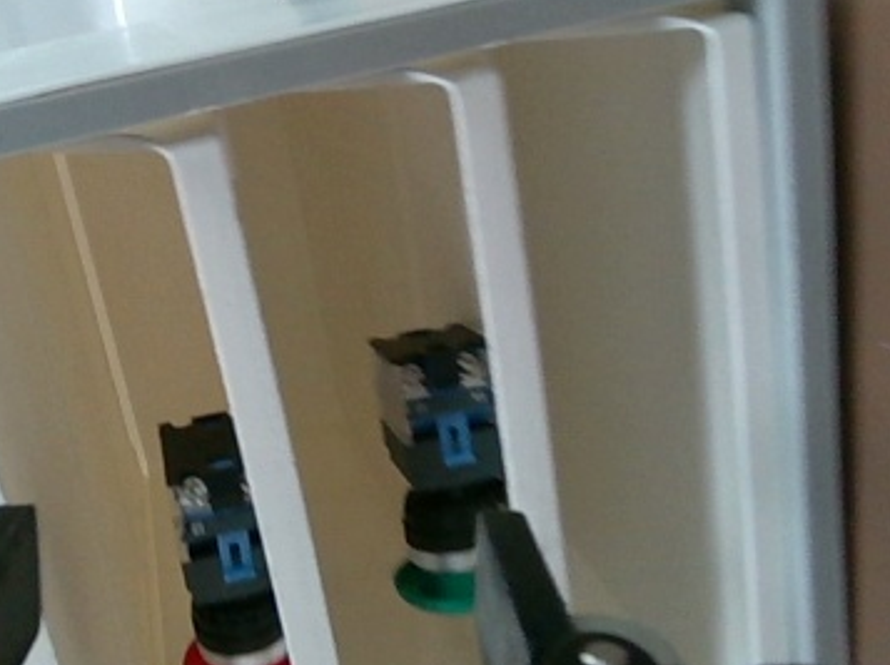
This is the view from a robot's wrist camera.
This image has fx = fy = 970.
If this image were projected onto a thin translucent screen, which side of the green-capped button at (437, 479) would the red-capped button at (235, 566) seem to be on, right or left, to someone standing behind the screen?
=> right
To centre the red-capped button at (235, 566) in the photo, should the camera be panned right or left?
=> left
